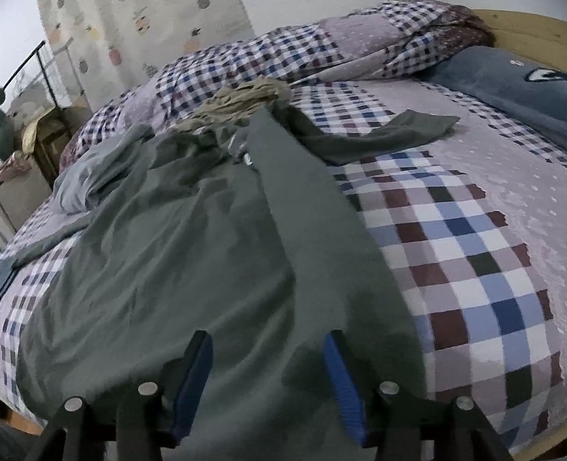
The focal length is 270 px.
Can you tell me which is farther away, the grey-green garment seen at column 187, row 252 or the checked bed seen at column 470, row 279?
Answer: the grey-green garment
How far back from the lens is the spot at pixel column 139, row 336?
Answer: 7.1 inches
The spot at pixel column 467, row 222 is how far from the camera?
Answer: 8.1 inches
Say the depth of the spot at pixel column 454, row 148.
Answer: 14.4 inches
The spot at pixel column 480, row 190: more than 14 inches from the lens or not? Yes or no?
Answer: no
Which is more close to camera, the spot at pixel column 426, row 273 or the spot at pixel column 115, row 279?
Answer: the spot at pixel column 426, row 273
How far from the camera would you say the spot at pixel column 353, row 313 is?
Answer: 5.4 inches
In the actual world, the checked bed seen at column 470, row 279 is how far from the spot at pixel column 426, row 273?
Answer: 1.4 inches
